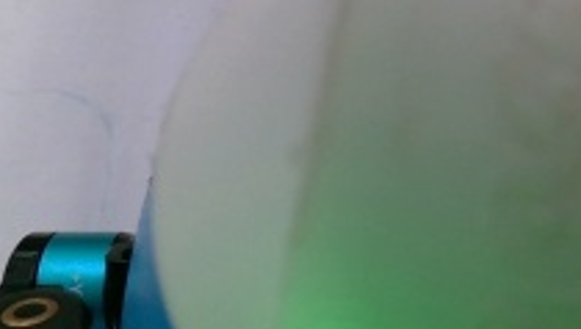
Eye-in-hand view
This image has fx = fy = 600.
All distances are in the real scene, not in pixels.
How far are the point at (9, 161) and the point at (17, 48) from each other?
6.6 centimeters

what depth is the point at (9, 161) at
29.9 centimeters

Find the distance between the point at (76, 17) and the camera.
33.1 centimeters

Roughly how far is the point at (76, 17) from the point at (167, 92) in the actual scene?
7.1 centimeters

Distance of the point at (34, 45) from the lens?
32.5 centimeters

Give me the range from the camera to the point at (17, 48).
32.5 centimeters

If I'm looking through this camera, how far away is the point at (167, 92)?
31.1 centimeters

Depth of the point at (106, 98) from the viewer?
31.1 centimeters

